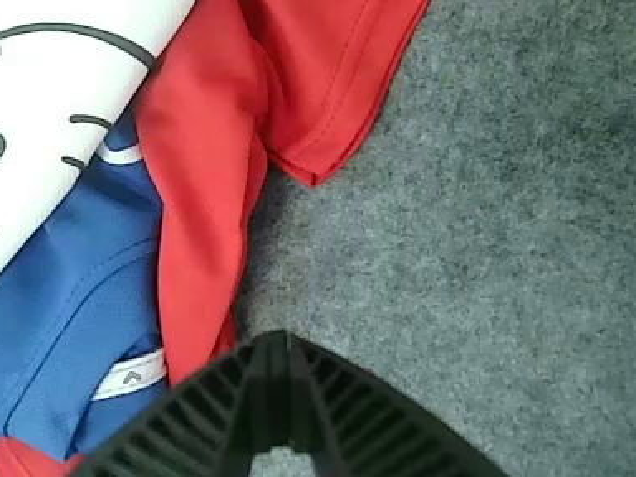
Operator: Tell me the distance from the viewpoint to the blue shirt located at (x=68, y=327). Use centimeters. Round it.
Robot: Maybe 23 centimeters.
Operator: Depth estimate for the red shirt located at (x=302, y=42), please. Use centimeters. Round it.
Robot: Its depth is about 24 centimeters.
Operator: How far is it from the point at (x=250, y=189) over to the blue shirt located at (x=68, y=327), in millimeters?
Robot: I'd say 69 millimeters.
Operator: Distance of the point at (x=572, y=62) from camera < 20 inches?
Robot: Yep
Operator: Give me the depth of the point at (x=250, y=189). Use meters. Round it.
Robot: Roughly 0.23 meters from the viewpoint.
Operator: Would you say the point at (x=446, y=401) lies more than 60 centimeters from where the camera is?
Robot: Nope
